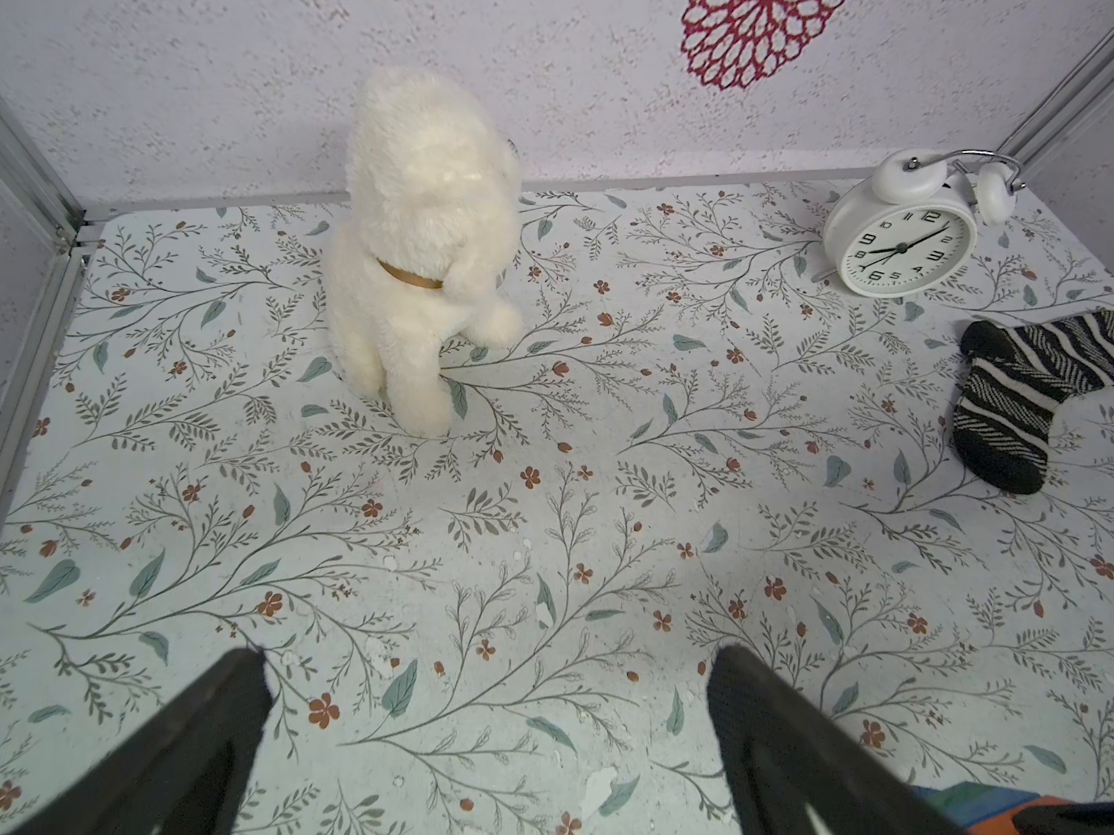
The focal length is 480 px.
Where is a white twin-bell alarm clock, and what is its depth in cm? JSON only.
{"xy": [898, 236], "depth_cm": 43.9}
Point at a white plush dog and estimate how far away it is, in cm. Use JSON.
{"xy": [415, 257], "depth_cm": 28.8}
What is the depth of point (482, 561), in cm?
35.5
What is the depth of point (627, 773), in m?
0.300
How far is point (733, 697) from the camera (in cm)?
8.8
